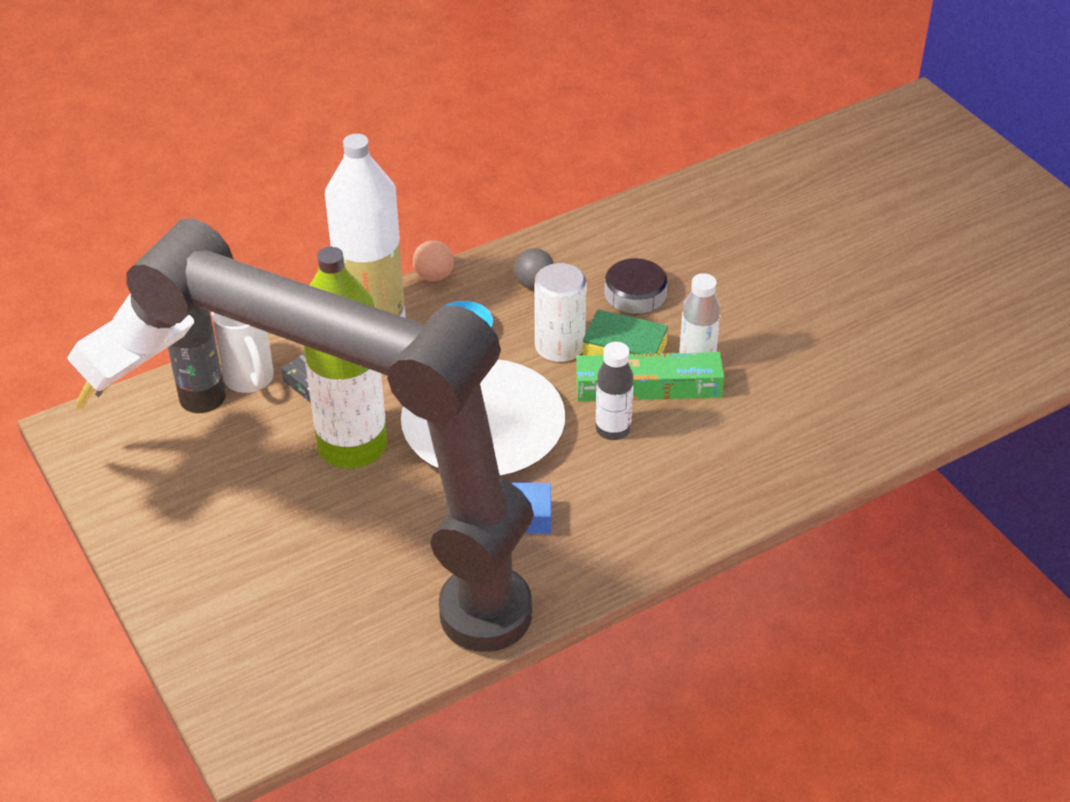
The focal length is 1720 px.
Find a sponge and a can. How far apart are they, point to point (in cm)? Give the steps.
Sponge: pixel (624, 332), depth: about 225.8 cm
Can: pixel (636, 286), depth: about 232.0 cm
Offset across the image: about 6.8 cm
Depth offset = 232.0 - 225.8 = 6.2 cm
Total distance = sqrt(offset across the image^2 + depth offset^2) = sqrt(6.8^2 + 6.2^2) = 9.2 cm
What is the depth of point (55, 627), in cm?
286.5
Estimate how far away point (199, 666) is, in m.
1.924
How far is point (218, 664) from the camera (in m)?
1.925
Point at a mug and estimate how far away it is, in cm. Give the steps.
Location: (242, 355)
Opposite edges: (218, 354), (268, 345)
Apparent size = sqrt((268 - 218)^2 + (354 - 345)^2) = 51 px
Real size: about 6.4 cm
Distance from the camera = focal length * real size / apparent size = 1720 * 6.4 / 51 = 215.8 cm
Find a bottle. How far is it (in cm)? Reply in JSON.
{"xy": [614, 393], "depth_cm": 210.7}
